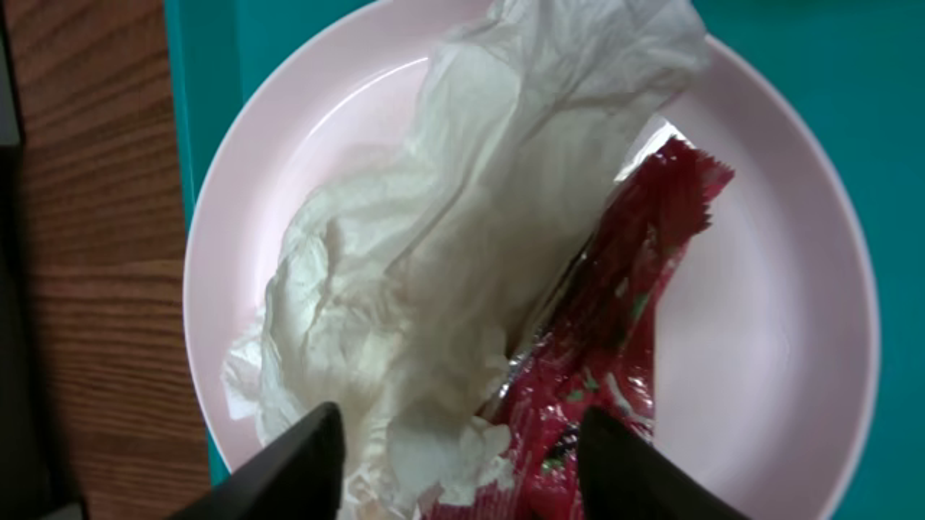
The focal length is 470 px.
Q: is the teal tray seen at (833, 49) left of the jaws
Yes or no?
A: no
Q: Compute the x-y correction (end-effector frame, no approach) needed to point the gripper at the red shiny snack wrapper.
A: right 1.2 inches and up 0.4 inches
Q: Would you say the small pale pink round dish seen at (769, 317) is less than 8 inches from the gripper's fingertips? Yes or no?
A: yes
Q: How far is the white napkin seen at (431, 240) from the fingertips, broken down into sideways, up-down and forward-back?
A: left 0.2 inches, up 1.3 inches and forward 0.9 inches
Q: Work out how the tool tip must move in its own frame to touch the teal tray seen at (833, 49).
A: right 3.9 inches, up 2.8 inches and forward 2.5 inches
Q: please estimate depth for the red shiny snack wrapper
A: 4.2 inches
